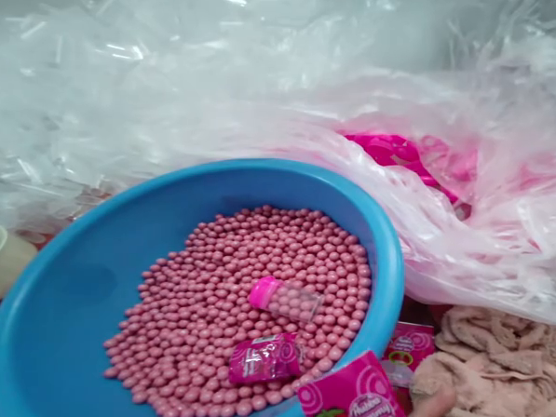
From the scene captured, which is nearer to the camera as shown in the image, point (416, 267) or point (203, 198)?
point (416, 267)

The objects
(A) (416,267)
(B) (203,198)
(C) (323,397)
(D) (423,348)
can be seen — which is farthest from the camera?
(B) (203,198)

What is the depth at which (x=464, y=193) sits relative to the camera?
0.952ft

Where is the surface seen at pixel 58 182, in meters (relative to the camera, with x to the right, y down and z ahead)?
(-0.319, -0.044, 0.548)

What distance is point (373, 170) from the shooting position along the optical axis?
0.857ft

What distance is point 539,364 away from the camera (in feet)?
0.523

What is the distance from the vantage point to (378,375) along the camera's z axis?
0.355 feet

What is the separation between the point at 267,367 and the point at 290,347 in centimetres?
2.7

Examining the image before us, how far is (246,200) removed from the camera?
0.371m

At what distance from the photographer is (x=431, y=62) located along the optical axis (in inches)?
11.62

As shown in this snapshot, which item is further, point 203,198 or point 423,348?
point 203,198

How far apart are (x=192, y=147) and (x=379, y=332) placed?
30.3cm

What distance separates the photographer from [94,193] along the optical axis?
533 millimetres

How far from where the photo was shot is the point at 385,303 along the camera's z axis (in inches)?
6.66

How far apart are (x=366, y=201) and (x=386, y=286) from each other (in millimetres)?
97

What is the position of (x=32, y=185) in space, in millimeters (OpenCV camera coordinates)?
(-361, -38, 562)

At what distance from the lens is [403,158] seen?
1.220 feet

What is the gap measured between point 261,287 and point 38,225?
15.88 inches

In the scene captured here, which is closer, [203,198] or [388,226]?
[388,226]

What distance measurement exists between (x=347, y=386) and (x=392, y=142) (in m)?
0.366

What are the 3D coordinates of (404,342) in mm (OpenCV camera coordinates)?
(113, 162, 229)

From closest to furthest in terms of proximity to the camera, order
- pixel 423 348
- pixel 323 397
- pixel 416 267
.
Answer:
pixel 323 397 → pixel 416 267 → pixel 423 348

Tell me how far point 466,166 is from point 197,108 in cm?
29.6
